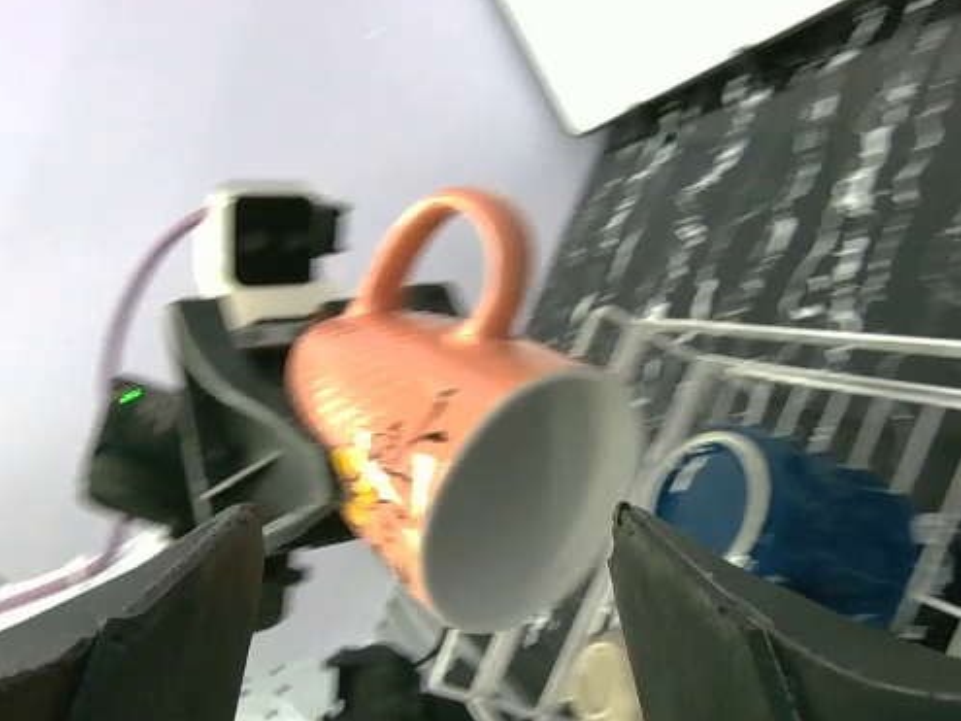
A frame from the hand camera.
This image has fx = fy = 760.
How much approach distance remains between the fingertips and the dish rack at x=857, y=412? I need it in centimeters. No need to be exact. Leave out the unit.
20
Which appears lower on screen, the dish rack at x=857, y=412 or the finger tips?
The finger tips.
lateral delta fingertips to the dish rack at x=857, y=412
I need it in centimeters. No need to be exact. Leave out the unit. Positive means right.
24
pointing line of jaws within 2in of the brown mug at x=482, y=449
Yes.
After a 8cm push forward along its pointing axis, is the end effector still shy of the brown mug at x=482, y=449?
No.
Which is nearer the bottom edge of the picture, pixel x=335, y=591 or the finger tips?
Pixel x=335, y=591.
